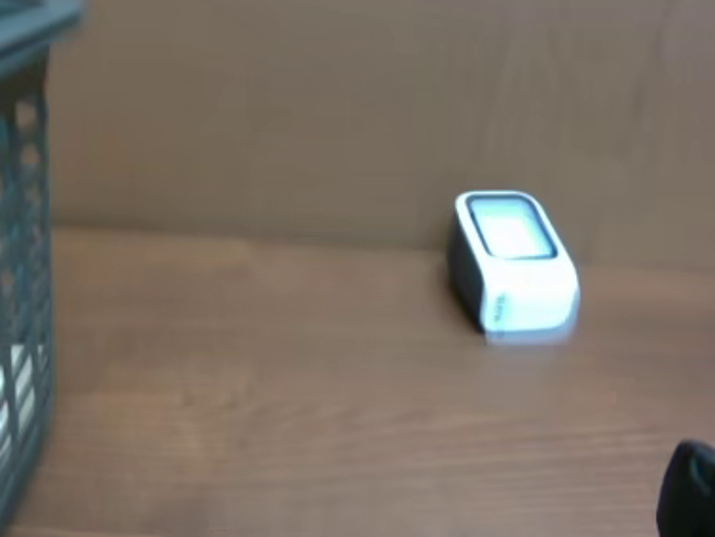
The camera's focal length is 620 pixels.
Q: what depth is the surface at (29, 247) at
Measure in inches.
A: 12.1
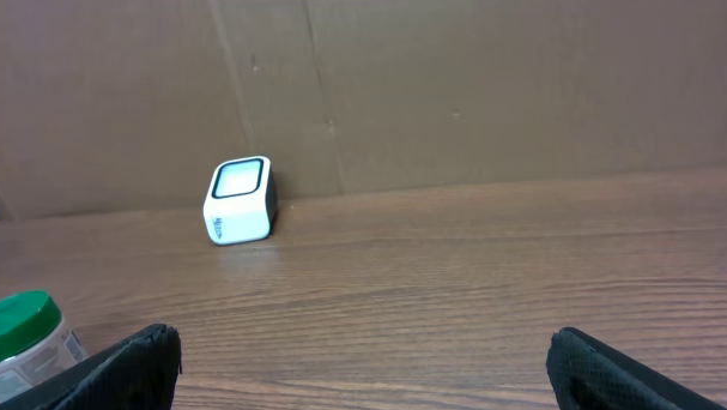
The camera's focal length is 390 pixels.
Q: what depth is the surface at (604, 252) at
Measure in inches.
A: 16.3
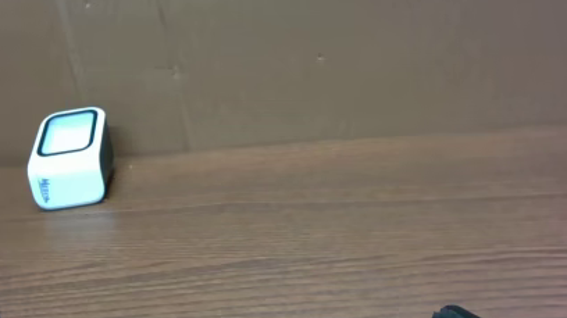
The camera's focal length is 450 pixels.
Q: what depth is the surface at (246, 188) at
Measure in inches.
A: 21.2
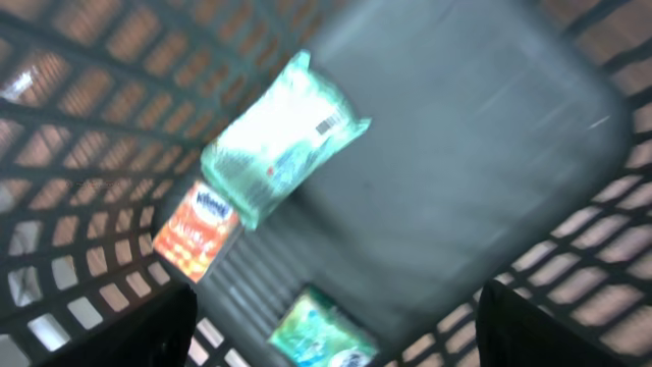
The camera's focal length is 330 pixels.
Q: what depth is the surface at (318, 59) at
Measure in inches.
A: 10.3
